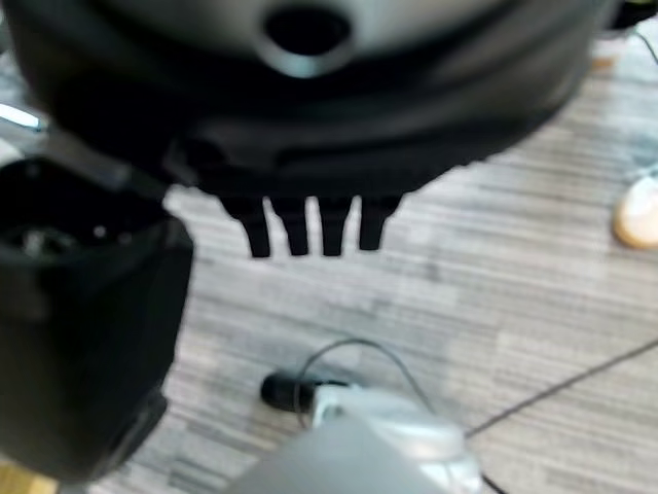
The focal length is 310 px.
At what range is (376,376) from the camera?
52.0 centimetres

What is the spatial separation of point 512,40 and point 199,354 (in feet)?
2.08

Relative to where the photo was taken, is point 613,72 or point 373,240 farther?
point 613,72

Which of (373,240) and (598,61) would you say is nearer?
(373,240)

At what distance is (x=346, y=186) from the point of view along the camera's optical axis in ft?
0.21

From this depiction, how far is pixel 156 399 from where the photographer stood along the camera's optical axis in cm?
10.8

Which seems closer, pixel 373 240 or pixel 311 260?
pixel 373 240

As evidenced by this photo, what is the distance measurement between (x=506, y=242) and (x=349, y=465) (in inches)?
19.99

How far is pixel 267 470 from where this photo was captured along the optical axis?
146 millimetres

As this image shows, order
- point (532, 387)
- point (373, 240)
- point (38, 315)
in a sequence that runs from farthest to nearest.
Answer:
point (532, 387), point (373, 240), point (38, 315)

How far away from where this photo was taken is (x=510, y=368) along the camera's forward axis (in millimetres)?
489

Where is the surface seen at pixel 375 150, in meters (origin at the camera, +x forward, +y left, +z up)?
(0.056, -0.009, 0.019)

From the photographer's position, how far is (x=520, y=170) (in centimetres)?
57.6

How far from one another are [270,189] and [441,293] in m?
0.52

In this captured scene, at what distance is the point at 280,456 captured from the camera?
6.27 inches

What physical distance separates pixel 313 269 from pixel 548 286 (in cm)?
40.3

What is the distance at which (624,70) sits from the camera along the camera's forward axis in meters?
0.60

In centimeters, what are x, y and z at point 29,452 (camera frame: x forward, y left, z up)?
(8.4, 8.2, -5.4)

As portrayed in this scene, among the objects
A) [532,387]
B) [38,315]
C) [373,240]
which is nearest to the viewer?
[38,315]

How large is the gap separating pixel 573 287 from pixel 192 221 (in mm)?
720

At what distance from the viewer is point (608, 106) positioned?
1.907 ft

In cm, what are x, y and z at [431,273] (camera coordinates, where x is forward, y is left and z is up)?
(55.2, -18.7, -2.8)

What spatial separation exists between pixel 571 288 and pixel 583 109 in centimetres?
35.6
